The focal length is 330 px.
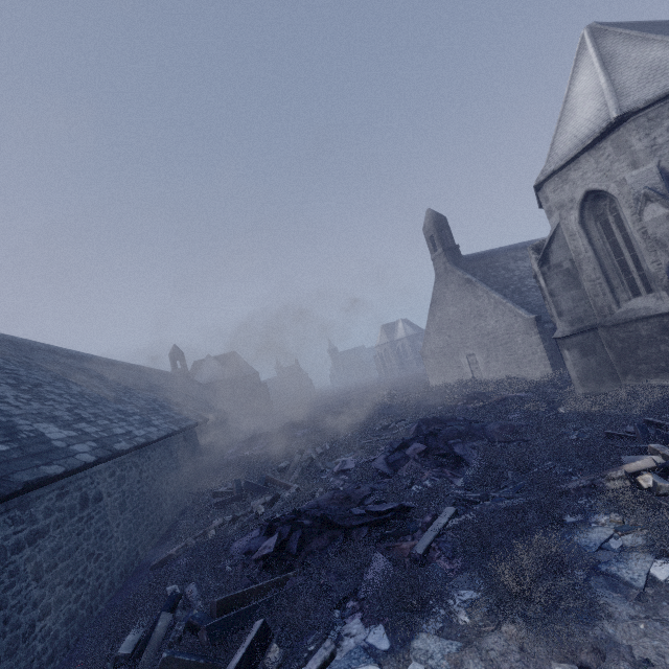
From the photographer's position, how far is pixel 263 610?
14.3ft

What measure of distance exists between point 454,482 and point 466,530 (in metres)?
2.64

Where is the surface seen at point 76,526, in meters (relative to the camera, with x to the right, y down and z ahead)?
(-5.02, 3.74, 6.52)

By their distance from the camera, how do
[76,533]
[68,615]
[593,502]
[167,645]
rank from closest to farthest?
[167,645]
[593,502]
[68,615]
[76,533]

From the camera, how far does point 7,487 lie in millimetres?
4980

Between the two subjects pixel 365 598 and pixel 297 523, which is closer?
pixel 365 598

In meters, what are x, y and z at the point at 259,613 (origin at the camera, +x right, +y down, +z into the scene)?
(-1.00, 3.72, 4.46)

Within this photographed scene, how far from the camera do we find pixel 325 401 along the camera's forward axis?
51812 mm

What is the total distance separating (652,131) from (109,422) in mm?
17238

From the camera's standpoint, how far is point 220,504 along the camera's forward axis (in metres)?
10.2

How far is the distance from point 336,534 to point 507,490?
3305 millimetres

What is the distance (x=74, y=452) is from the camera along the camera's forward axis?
7.23 metres

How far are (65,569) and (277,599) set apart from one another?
4164 mm

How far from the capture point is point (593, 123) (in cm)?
997

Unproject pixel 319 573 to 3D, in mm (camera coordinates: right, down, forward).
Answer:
(-237, 3732, 5227)

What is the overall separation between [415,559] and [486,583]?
1.43 m

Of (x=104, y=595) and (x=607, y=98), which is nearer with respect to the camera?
(x=104, y=595)

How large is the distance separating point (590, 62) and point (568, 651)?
15.5 meters

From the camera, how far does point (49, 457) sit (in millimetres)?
6492

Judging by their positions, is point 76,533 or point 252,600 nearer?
point 252,600

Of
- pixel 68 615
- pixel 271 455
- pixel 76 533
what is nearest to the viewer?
pixel 68 615

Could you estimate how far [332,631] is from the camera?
13.7ft

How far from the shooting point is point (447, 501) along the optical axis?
6582 mm
